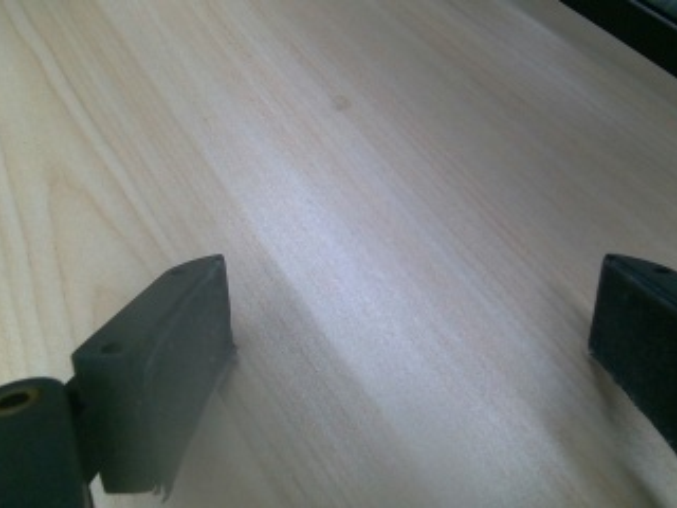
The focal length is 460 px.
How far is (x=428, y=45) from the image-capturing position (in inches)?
5.91

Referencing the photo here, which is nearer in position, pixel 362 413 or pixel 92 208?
pixel 362 413

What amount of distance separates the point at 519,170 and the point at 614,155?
27 mm

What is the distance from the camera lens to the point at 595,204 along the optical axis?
0.116m

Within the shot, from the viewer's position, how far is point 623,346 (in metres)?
0.077

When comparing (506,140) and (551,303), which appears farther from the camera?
(506,140)

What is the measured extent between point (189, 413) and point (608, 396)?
0.274 feet

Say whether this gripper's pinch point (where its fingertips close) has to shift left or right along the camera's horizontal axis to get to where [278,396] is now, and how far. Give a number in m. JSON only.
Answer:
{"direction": "left", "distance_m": 0.029}

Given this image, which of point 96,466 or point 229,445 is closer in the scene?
point 96,466

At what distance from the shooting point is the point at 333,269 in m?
0.114

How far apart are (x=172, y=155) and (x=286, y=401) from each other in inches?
3.09

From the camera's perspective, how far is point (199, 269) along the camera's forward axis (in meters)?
0.084

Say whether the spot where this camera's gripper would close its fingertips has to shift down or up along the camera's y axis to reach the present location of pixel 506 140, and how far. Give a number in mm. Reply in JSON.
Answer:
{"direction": "up", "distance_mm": 39}

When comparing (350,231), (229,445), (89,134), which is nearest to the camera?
(229,445)

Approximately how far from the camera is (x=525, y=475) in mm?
89

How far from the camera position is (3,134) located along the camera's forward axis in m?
0.144

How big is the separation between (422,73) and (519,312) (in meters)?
0.083

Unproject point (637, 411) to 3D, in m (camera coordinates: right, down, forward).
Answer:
(0.063, 0.033, 0.091)

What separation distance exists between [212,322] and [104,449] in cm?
2.6

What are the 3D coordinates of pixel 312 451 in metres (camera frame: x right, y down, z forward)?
(-0.005, 0.041, 0.095)

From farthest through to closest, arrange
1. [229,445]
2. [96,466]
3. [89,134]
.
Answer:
[89,134]
[229,445]
[96,466]

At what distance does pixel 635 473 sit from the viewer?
87mm

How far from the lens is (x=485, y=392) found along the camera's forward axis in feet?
0.319

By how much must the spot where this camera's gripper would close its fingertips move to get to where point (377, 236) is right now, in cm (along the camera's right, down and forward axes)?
(-0.6, -1.1, 0.6)

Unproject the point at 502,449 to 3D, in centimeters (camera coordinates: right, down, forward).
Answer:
(3.4, 4.0, 9.2)

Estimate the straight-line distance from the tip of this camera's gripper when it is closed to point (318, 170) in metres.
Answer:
0.041

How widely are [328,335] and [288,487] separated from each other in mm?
32
